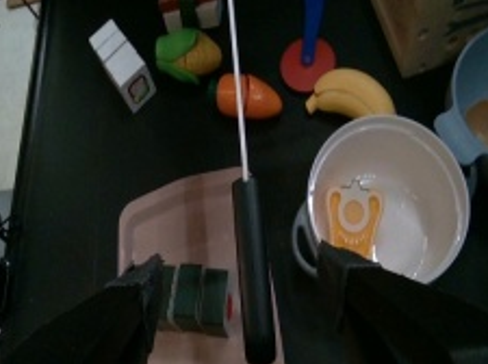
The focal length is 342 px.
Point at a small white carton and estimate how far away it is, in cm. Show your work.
Position in the image: (120, 63)
Edges: (110, 74), (139, 56)
Apparent span = sqrt((139 - 110)^2 + (74 - 56)^2) = 34 px
True span ≈ 4.2 cm
Depth = focal length * true span / apparent span = 342 * 4.2 / 34 = 42.2 cm
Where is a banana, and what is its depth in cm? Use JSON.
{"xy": [352, 96], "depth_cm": 34.1}
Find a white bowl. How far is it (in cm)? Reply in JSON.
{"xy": [391, 200], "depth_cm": 30.4}
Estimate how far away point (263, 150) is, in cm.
38.4
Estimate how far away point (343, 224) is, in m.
0.30
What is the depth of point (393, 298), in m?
0.10
